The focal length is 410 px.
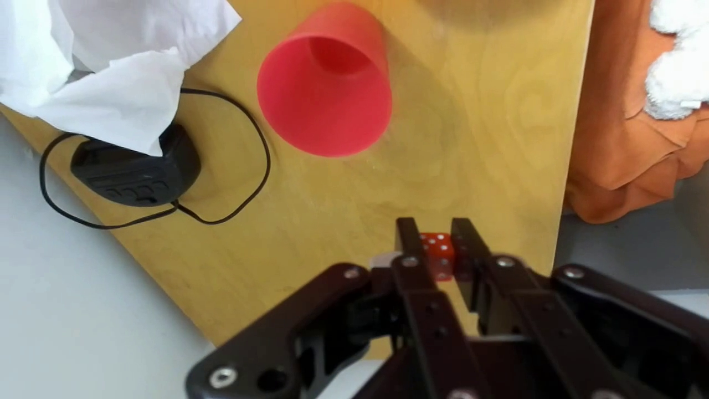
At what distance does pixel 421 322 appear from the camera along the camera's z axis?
0.300 feet

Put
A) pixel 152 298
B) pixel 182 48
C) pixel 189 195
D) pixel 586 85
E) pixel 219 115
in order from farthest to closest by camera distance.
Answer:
pixel 152 298 → pixel 586 85 → pixel 189 195 → pixel 219 115 → pixel 182 48

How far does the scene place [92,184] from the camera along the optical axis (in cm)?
34.9

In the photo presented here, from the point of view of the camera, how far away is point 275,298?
532mm

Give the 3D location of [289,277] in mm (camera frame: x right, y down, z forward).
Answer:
(-82, 94, 494)

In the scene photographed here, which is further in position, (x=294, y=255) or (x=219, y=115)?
(x=294, y=255)

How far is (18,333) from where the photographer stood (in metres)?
0.409

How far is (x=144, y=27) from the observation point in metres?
0.267

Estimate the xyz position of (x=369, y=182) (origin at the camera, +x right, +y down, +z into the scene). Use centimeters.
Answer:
(1.2, -1.7, 37.5)

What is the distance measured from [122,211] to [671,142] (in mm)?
639

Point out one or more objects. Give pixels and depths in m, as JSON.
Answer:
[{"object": "countertop", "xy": [476, 172], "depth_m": 0.354}, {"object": "red dice", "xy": [438, 246], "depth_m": 0.162}]

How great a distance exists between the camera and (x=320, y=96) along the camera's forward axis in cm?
28.3

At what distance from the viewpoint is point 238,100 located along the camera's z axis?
0.330 metres

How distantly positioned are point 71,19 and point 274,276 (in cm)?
33.5

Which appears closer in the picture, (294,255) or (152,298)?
(294,255)

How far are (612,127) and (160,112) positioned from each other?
1.689 feet

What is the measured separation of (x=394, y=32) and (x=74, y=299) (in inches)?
18.07

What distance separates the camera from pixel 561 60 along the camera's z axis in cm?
28.0
